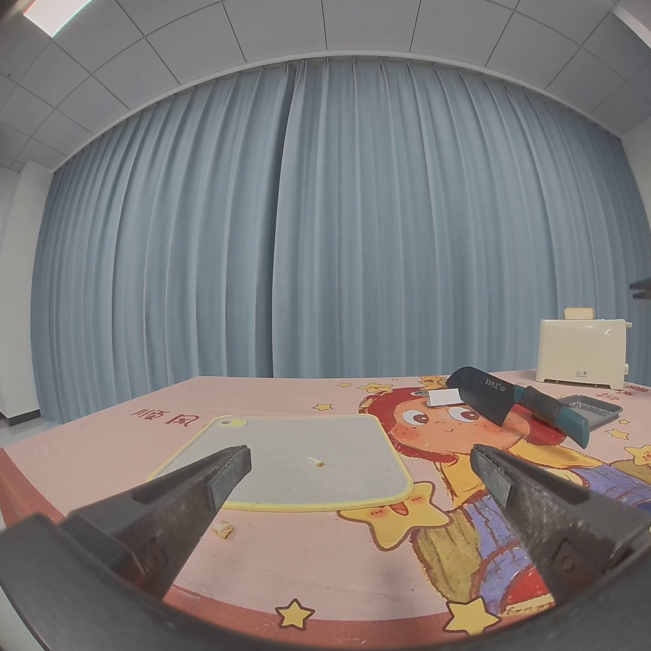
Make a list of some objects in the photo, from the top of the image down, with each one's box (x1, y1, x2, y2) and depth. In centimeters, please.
black cleaver knife: [447, 366, 590, 448], 32.0 cm
white cutting board: [151, 414, 412, 512], 22.9 cm

